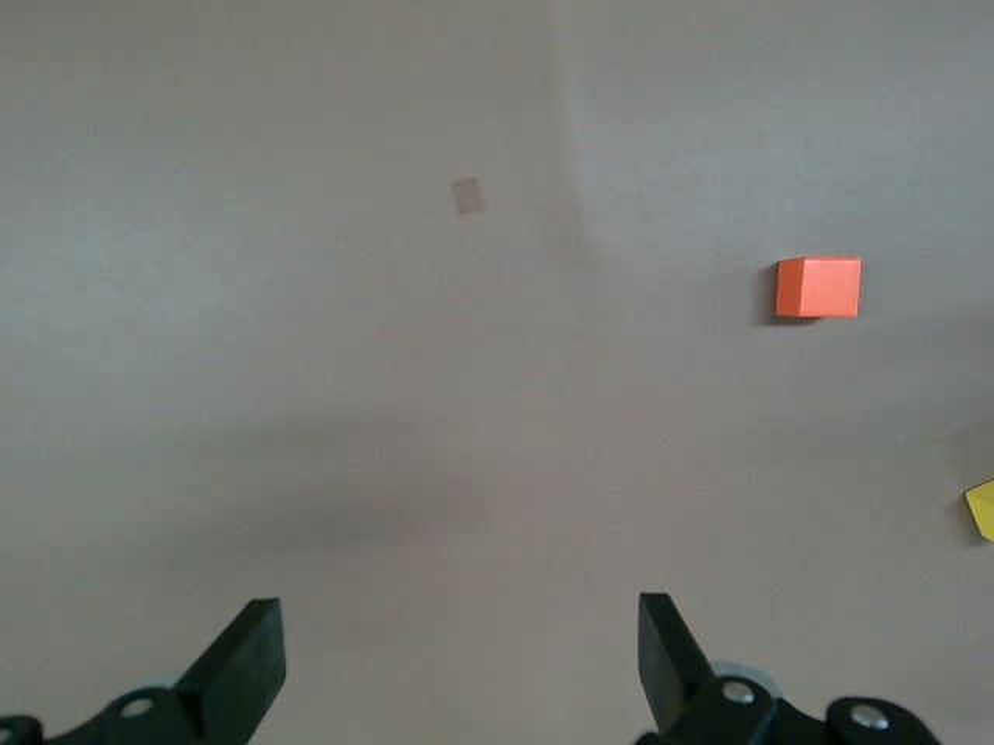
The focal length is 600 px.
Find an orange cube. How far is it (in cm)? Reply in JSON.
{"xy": [816, 286], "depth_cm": 49.7}
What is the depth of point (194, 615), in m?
0.592
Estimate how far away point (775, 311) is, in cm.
54.6
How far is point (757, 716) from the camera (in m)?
0.098
